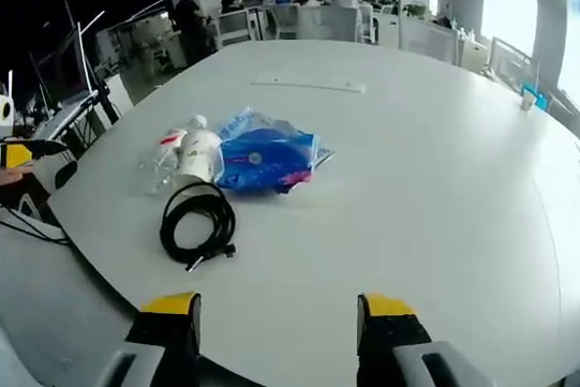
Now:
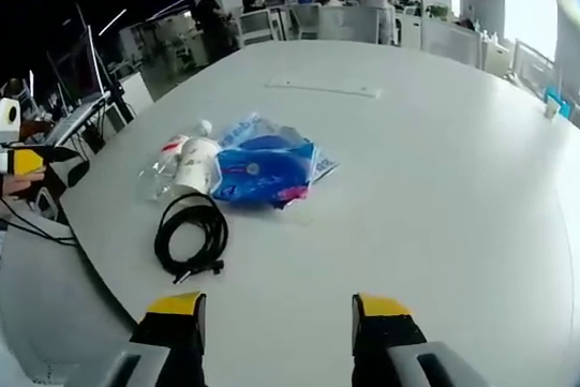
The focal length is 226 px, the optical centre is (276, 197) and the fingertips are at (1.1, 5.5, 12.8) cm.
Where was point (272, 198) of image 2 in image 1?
[277, 183]
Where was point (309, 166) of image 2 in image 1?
[310, 153]
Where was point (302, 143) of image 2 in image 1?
[297, 134]
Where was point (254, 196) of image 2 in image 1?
[258, 183]
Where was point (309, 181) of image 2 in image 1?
[311, 166]
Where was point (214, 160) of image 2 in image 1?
[217, 150]
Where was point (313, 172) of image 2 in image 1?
[314, 158]
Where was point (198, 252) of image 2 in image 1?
[208, 239]
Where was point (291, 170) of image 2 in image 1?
[292, 158]
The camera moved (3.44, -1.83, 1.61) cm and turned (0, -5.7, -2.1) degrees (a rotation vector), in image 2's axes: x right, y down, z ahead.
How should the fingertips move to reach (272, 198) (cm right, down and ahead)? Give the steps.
Match in image 1: (277, 183)
Lens distortion: small
With the camera's turn undone = (277, 183) rotated by (0, 5.7, 2.1) degrees = (300, 183)
Disparity in x = 300 - 272 = 28 px
Pixels from centre = 300 - 276 = 24 px
Depth = (focal length · move right - pixels from centre · move ahead) / disparity = (226 · 3.44 - 24 · 1.61) / 28 = (777.44 - 38.64) / 28 = 738.8 / 28 = 26.4 cm
Right of the camera = (x - centre x) · depth / focal length = (272 - 276) · 26.4 / 226 = -0.5 cm
Down from the camera = (y - centre y) · depth / focal length = (198 - 197) · 26.4 / 226 = 0.1 cm
From the fingertips = (right, down, depth) - fingertips = (-0.5, 0.1, 26.4) - (1.1, 5.5, 12.8) = (-1.6, -5.4, 13.6) cm
Would the fingertips close on that exact spot? no
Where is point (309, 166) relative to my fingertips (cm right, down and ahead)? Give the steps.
Match in image 1: (310, 153)
Lens distortion: small
With the camera's turn undone = (310, 153) rotated by (0, 5.7, 2.1) degrees = (335, 154)
Disparity in x = 335 - 309 = 26 px
Pixels from centre = 335 - 276 = 59 px
Depth = (focal length · move right - pixels from centre · move ahead) / disparity = (226 · 3.44 - 59 · 1.61) / 26 = (777.44 - 94.99) / 26 = 682.45 / 26 = 26.2 cm
Right of the camera = (x - centre x) · depth / focal length = (309 - 276) · 26.2 / 226 = 3.8 cm
Down from the camera = (y - centre y) · depth / focal length = (166 - 197) · 26.2 / 226 = -3.6 cm
From the fingertips = (right, down, depth) - fingertips = (3.8, -3.6, 26.2) - (1.1, 5.5, 12.8) = (2.7, -9.1, 13.4) cm
Would the fingertips close on that exact spot? no
